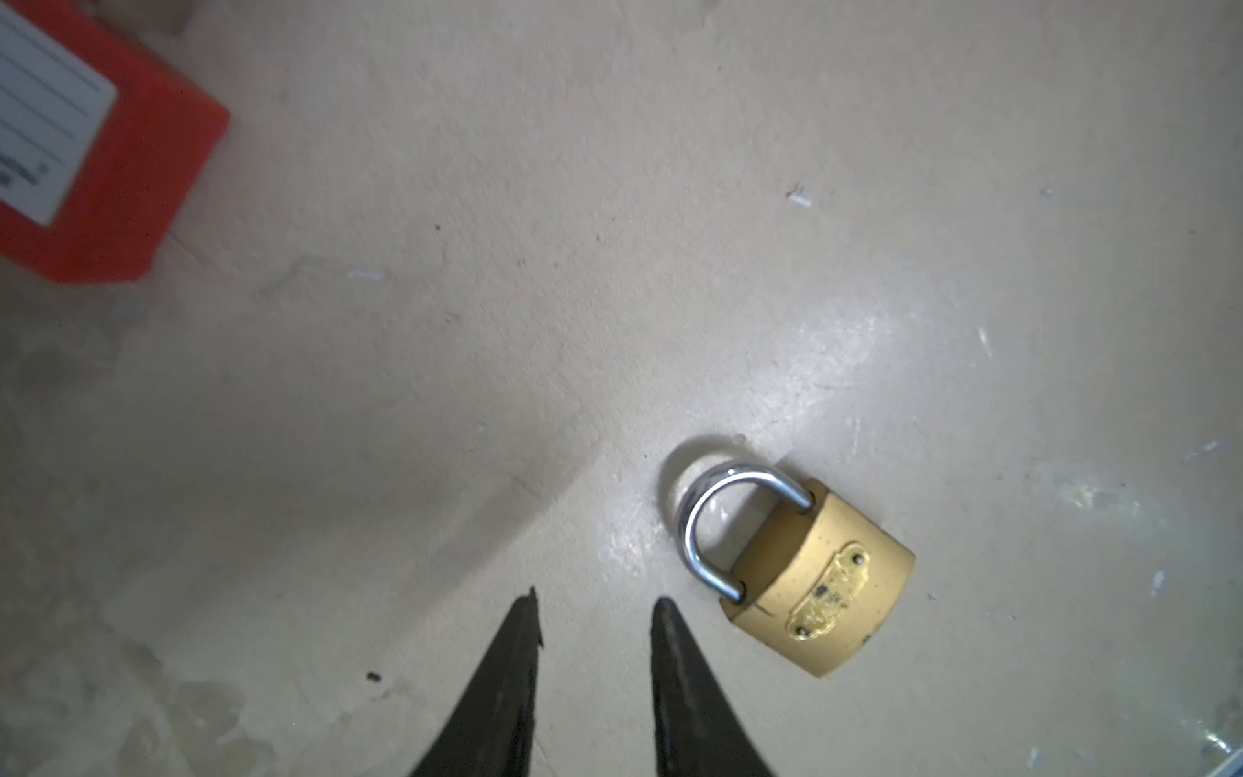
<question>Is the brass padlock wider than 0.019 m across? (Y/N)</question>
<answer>Y</answer>
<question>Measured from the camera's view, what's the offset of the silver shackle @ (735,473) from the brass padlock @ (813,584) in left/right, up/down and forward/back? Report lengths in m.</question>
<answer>0.021 m left; 0.029 m up; 0.005 m forward</answer>
